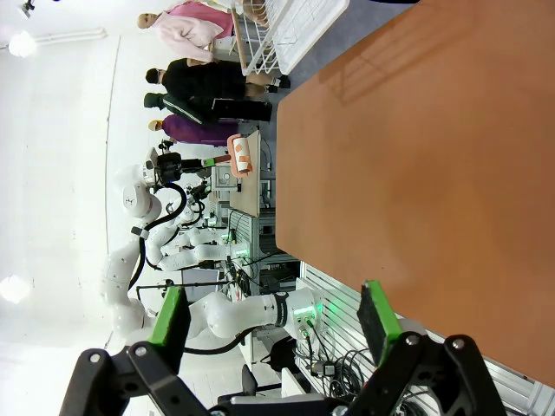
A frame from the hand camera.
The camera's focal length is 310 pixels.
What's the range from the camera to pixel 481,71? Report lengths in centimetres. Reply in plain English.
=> The distance from the camera to pixel 481,71 is 36.8 cm.
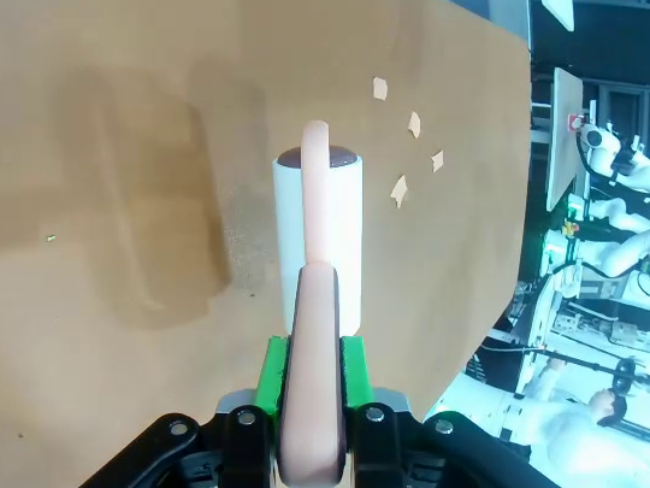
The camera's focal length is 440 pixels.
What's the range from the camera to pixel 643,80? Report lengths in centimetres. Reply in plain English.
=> The distance from the camera to pixel 643,80 is 323.3 cm.
